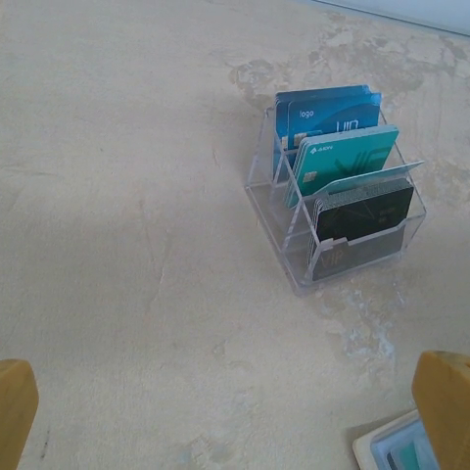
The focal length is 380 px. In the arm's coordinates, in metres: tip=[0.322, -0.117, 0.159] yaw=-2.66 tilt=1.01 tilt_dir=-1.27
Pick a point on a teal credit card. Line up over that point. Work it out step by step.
Teal credit card: pixel (331, 157)
Going straight down, the gripper lands at: (149, 417)
Offset right in the picture: about 0.101 m
Offset up in the picture: about 0.161 m
Picture right, in the arm's axes = (cos(yaw), sin(yaw)) = (cos(-2.66), sin(-2.66)) = (-0.886, -0.463)
Picture up, in the arm's axes = (-sin(yaw), cos(yaw)) = (0.463, -0.886)
Move = offset right * picture right + offset up * picture up = 0.101 * (-0.886, -0.463) + 0.161 * (0.463, -0.886) = (-0.015, -0.189) m
Goal = tip + move = (0.322, -0.117) + (-0.015, -0.189) = (0.307, -0.306) m
Length of the move = sqrt((-0.015)^2 + (-0.189)^2) = 0.190 m
Lined up to begin with (within 0.02 m)? 0.190 >= 0.02, so no
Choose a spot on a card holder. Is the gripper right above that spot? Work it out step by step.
Card holder: pixel (311, 261)
Going straight down, the gripper lands at: (149, 417)
Offset right in the picture: about 0.095 m
Offset up in the picture: about 0.095 m
Picture right, in the arm's axes = (cos(yaw), sin(yaw)) = (cos(-2.66), sin(-2.66)) = (-0.886, -0.463)
Picture up, in the arm's axes = (-sin(yaw), cos(yaw)) = (0.463, -0.886)
Move = offset right * picture right + offset up * picture up = 0.095 * (-0.886, -0.463) + 0.095 * (0.463, -0.886) = (-0.040, -0.128) m
Goal = tip + move = (0.322, -0.117) + (-0.040, -0.128) = (0.282, -0.245) m
Length of the move = sqrt((-0.040)^2 + (-0.128)^2) = 0.134 m
Lined up (within 0.02 m)? 0.134 >= 0.02, so no
